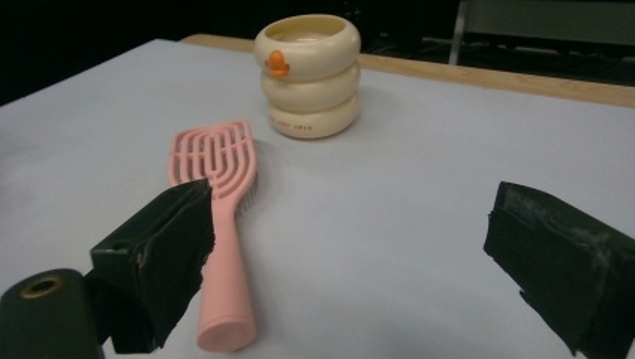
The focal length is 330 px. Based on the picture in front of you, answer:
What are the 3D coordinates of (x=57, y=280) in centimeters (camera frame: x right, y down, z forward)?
(-4.8, 1.9, 6.0)

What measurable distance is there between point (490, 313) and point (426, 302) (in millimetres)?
37

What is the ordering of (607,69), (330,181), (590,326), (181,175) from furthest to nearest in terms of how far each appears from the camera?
(607,69)
(330,181)
(181,175)
(590,326)

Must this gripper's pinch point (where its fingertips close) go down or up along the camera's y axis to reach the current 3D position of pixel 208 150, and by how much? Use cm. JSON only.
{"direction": "up", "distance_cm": 3.2}

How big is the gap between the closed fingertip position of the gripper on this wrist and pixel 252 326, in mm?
111

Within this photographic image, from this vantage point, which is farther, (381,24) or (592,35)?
(381,24)

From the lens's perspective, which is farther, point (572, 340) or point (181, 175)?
point (181, 175)

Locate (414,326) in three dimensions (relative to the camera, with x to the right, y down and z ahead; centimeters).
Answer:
(5.7, 8.7, 19.1)

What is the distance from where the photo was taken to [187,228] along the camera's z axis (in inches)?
3.09

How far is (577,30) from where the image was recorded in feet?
4.418

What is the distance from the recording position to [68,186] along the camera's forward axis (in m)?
0.318

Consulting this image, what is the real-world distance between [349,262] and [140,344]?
0.173 metres

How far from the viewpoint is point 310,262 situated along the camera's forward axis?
231 millimetres

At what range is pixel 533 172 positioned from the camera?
27.5 centimetres

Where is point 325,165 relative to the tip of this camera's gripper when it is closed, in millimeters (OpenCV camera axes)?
(-1, -19, 195)

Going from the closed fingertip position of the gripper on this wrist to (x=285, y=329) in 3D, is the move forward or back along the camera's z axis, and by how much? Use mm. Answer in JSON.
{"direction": "forward", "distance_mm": 85}

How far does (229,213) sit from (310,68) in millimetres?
142

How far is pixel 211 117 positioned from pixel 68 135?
6.92 inches

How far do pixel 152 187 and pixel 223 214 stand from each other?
0.110 meters

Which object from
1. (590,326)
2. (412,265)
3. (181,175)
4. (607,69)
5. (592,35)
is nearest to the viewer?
(590,326)

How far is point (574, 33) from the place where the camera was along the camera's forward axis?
1.359 metres

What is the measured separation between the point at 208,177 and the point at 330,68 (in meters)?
0.141

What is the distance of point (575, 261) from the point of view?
0.210 feet

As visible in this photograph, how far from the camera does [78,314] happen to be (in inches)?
2.05

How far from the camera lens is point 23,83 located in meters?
0.606

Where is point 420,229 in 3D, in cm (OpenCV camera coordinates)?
(7.7, 3.8, 24.3)
